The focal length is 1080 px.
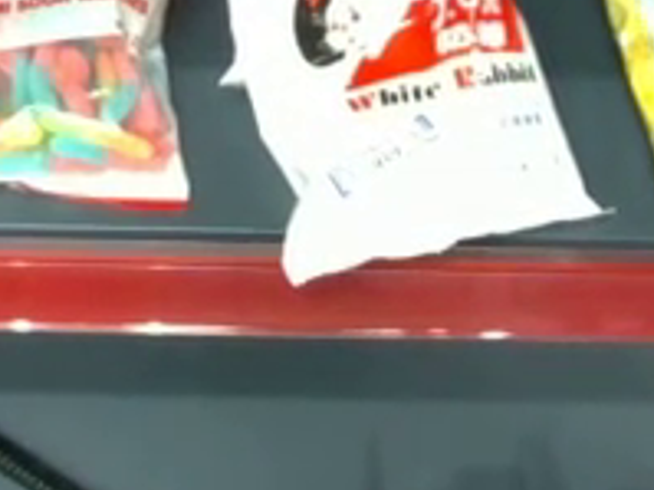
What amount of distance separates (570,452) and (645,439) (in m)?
0.056

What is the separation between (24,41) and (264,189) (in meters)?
0.121

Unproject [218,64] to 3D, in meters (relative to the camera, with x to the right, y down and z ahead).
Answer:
(-0.049, -0.081, 0.485)

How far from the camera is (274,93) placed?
0.456 m

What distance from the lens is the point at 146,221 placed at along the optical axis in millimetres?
447

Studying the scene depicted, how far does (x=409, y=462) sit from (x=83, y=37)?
43.9cm

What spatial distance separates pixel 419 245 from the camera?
424 mm

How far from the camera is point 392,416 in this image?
0.800 metres

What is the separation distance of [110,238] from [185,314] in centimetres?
4.6

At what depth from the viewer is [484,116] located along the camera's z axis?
0.432 m

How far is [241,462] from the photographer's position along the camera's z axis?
0.784 metres

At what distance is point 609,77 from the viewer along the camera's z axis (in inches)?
19.29

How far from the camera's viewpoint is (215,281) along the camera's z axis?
1.462 feet

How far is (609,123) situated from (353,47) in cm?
12.0

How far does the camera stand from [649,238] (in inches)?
17.74

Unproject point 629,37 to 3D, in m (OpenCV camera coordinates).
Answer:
(0.137, -0.093, 0.488)

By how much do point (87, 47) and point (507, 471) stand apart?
466mm

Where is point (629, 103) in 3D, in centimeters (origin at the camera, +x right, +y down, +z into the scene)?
(13.5, -6.3, 48.3)
